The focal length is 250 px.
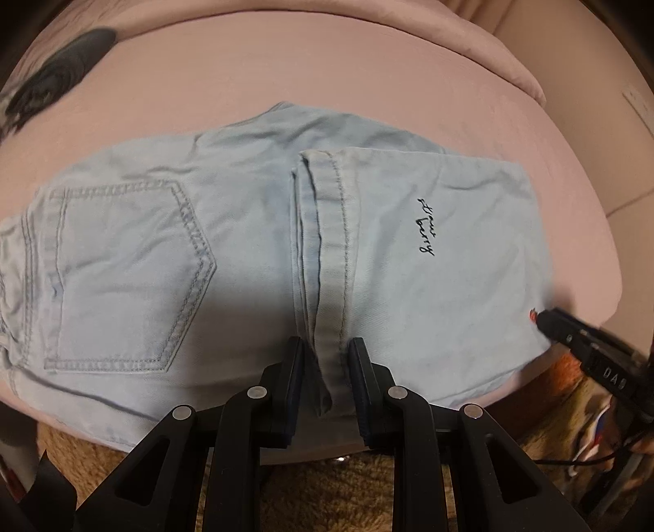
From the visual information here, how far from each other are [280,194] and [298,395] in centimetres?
10.2

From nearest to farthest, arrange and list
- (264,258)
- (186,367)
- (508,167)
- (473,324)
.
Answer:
(186,367)
(264,258)
(473,324)
(508,167)

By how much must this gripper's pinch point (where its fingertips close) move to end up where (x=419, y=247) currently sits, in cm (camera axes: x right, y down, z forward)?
(5.6, -5.6, 1.6)

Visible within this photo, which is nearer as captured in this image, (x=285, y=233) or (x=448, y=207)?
(x=285, y=233)

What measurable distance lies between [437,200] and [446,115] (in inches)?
6.06

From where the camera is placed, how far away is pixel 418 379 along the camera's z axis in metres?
0.131

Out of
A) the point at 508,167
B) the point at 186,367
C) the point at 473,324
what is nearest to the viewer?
the point at 186,367

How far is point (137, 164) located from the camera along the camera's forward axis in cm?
11.5

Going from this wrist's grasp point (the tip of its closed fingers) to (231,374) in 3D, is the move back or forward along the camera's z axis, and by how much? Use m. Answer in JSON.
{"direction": "back", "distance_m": 0.027}

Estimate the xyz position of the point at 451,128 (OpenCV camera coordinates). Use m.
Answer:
(0.131, -0.163, 0.208)

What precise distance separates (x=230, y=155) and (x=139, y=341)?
115 millimetres

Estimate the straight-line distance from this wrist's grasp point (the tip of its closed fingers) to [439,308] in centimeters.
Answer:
7.3

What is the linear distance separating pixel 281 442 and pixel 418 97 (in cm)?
31.9

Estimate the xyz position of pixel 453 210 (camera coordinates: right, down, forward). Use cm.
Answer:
(9.0, -5.1, 15.9)

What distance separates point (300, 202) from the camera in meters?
0.126

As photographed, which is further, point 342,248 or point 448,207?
point 448,207

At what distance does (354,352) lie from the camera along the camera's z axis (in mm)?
103

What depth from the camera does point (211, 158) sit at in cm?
12.7

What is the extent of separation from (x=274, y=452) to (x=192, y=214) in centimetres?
13.4

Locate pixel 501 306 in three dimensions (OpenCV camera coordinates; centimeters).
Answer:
(13.2, 1.8, 15.9)

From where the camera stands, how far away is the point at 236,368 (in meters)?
0.105

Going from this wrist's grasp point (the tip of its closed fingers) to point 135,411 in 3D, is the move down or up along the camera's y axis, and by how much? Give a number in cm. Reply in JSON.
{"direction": "down", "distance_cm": 2.7}

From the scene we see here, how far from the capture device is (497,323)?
156mm

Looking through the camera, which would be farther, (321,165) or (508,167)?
(508,167)

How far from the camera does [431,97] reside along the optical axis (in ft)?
0.734

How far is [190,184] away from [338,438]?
163 millimetres

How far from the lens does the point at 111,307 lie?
93 millimetres
